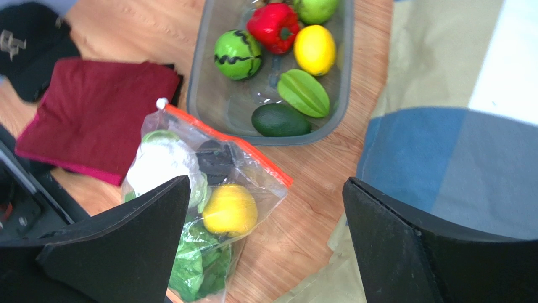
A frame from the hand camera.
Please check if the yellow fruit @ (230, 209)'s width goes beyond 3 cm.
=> yep
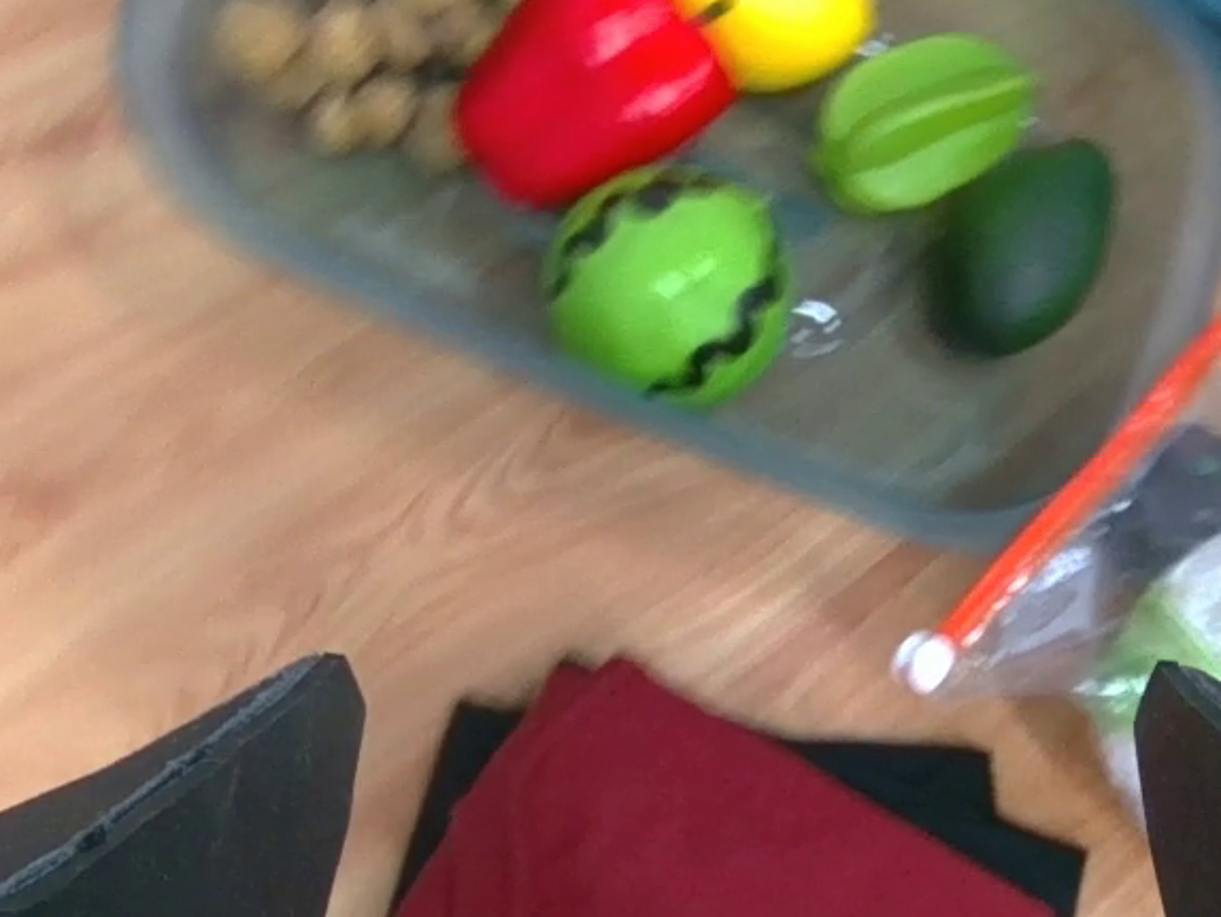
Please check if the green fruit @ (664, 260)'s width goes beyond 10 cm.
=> nope
